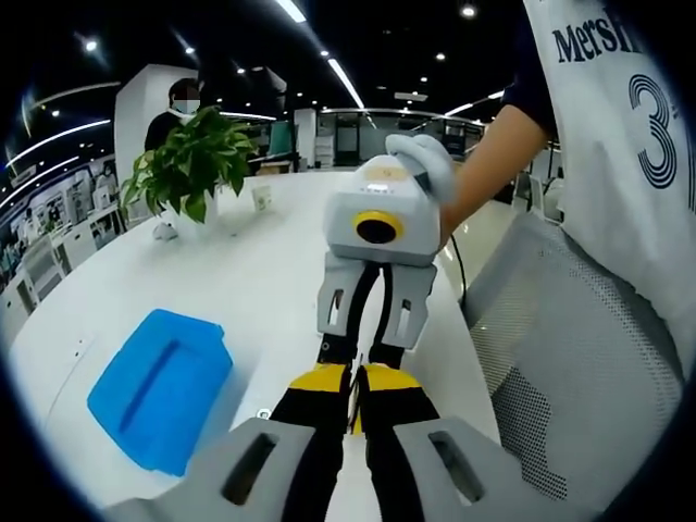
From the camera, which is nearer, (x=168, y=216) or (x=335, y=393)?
(x=335, y=393)

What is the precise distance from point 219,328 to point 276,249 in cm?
28.4

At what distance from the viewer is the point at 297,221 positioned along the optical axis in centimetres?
61.0

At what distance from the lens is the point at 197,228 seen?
545mm

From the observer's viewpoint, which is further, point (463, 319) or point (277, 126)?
point (277, 126)

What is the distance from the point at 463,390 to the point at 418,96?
603.8cm

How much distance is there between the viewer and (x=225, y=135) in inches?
16.98

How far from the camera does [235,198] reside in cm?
92.0

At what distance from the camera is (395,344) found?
142 millimetres

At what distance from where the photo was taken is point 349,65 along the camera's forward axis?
10.187 feet

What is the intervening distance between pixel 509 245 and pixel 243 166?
0.572 metres

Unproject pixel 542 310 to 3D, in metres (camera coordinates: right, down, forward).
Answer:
(0.208, 0.052, 0.181)

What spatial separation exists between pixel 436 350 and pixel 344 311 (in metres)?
0.142

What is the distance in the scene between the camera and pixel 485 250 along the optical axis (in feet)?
7.282

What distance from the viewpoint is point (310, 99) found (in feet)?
15.041

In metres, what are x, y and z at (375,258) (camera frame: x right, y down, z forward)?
(0.017, -0.003, 0.162)

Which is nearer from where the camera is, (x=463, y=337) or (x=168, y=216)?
(x=463, y=337)
